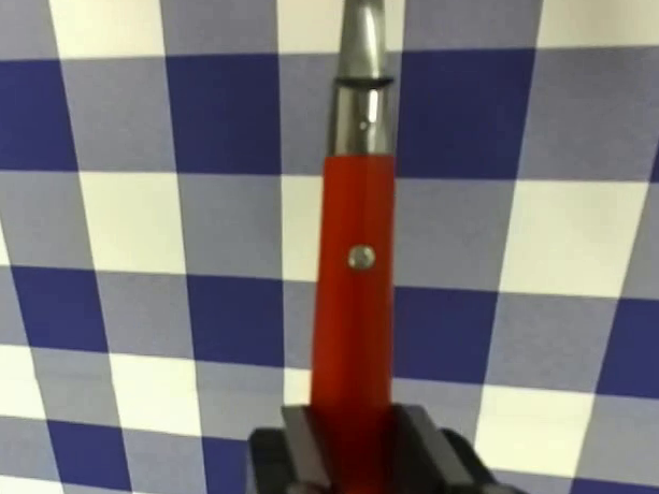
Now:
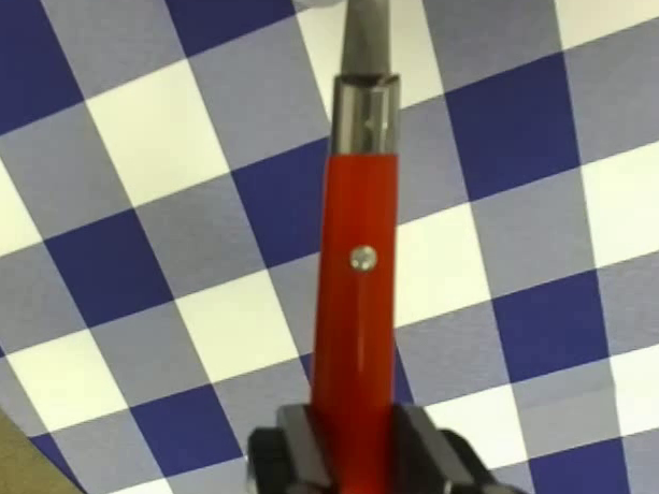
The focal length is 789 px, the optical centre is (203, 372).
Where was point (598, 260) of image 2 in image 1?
[281, 275]
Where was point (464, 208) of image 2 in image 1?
[168, 181]
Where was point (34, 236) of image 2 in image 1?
out of view
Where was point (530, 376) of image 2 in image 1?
[210, 362]
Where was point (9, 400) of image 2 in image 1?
out of view
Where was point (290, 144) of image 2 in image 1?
[15, 58]
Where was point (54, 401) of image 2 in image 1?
out of view
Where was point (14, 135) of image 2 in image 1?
out of view
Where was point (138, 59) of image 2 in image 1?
out of view
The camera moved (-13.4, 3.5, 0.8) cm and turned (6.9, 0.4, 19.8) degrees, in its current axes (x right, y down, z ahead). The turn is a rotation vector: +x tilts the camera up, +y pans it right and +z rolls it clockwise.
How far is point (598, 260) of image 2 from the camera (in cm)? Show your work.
Match in image 1: (281, 275)
Lens distortion: small
Without the rotation = (281, 275) rotated by (-6.9, -0.4, -19.8) degrees = (254, 349)
Parallax in x = 254 - 598 = -344 px
Pixels from centre = 254 - 203 = 51 px
Depth = (focal length × move right - pixels from centre × move ahead) / parallax = (789 × (-13.4) - 51 × 0.8) / (-344) = (-10572.6 - 40.8) / (-344) = -10613.4 / (-344) = 30.9 cm
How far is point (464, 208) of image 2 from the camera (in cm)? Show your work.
Match in image 1: (168, 181)
Lens distortion: small
Without the rotation = (168, 181) rotated by (-6.9, -0.4, -19.8) degrees = (118, 301)
Parallax in x = 118 - 464 = -346 px
Pixels from centre = 118 - 203 = -85 px
Depth = (focal length × move right - pixels from centre × move ahead) / parallax = (789 × (-13.4) - (-85) × 0.8) / (-346) = (-10572.6 - (-68)) / (-346) = -10504.6 / (-346) = 30.4 cm
